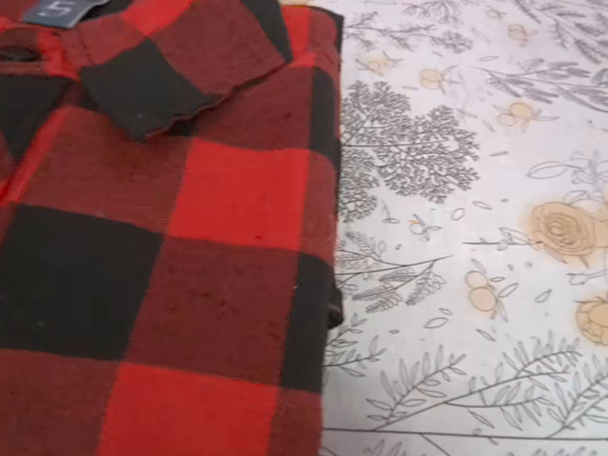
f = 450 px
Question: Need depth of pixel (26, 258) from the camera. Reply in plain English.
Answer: About 0.122 m from the camera.

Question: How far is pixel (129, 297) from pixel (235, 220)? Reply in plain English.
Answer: approx 0.036 m

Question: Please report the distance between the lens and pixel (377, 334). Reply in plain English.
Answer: Pixel (377, 334) sits about 0.154 m away.

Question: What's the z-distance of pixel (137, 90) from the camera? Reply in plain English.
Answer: 0.150 m from the camera.

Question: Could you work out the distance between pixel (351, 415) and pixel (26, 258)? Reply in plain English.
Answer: Straight line: 0.104 m.

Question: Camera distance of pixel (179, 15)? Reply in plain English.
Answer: The depth is 0.168 m.

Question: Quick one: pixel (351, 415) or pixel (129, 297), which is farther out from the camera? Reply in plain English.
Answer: My answer is pixel (351, 415).

